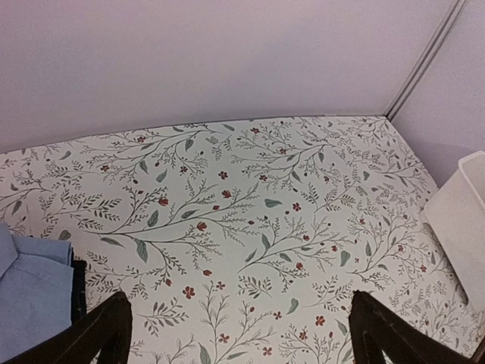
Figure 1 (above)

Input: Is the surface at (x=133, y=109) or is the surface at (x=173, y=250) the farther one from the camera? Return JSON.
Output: {"answer": "surface at (x=133, y=109)"}
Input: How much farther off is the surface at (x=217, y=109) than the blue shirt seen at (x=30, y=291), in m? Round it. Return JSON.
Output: {"answer_m": 0.34}
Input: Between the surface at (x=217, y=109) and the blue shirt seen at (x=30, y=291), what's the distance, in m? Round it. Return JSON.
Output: {"answer_m": 0.47}
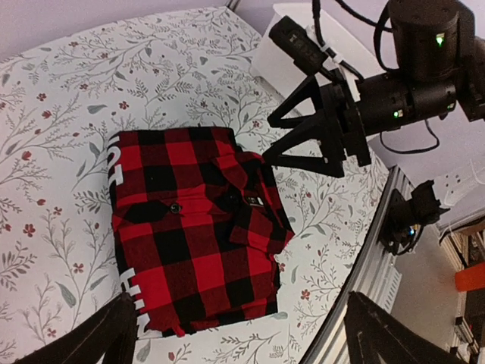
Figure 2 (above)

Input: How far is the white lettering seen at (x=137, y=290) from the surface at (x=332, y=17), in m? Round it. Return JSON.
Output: {"answer_m": 0.73}
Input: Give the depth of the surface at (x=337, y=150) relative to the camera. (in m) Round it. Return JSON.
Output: {"answer_m": 0.22}
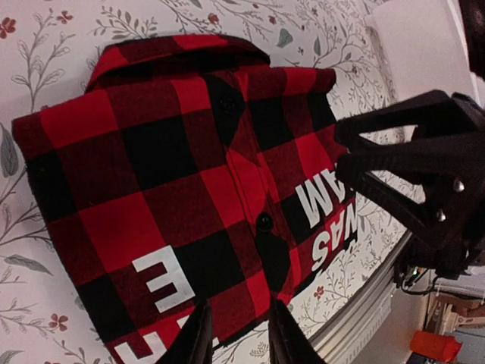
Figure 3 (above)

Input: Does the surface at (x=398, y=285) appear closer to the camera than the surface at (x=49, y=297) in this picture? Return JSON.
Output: {"answer": false}
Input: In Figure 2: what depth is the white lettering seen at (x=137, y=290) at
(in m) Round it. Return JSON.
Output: {"answer_m": 0.22}
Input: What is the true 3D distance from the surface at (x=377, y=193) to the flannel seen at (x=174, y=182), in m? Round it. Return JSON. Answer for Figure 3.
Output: {"answer_m": 0.11}
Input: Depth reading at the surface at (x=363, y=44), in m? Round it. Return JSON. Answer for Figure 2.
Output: {"answer_m": 0.58}
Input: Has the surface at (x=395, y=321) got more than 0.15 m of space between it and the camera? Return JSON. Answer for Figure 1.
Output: {"answer": false}
